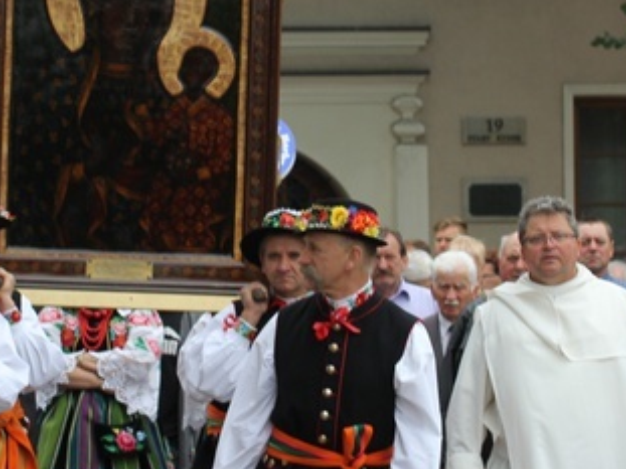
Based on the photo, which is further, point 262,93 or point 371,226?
point 262,93

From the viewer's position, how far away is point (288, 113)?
20164mm

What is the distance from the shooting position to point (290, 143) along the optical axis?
1601cm

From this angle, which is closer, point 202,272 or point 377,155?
point 202,272

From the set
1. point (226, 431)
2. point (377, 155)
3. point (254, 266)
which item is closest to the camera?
point (226, 431)

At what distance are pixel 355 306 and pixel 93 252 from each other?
11.0 ft

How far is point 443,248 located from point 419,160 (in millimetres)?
6667

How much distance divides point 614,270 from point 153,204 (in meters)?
2.72

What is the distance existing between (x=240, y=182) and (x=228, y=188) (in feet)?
0.23

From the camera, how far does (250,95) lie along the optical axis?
11.7 m

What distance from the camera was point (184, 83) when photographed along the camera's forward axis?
1168cm

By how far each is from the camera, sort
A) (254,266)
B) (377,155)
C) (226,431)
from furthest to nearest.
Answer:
(377,155), (254,266), (226,431)

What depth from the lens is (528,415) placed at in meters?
9.23

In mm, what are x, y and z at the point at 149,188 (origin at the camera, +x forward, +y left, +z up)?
(11730, 832, 236)

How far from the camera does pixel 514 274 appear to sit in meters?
11.7

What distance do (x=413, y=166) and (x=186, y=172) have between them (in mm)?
8591

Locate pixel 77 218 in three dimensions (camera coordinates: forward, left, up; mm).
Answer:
(11624, 1191, 81)

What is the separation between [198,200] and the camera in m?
11.7

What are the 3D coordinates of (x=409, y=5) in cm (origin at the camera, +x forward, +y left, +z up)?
(2033, -85, 203)

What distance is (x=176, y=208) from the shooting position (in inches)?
460

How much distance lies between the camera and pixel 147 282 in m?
11.4

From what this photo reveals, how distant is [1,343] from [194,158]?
3.24 metres

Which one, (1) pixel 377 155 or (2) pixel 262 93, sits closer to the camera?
(2) pixel 262 93
